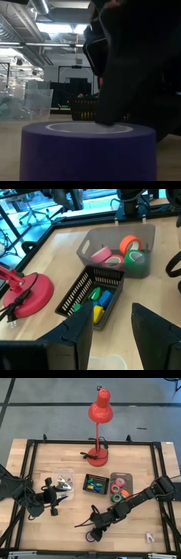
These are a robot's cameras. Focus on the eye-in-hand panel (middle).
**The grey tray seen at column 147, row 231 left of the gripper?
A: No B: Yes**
A

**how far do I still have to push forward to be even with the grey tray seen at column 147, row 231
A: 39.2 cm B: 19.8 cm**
A

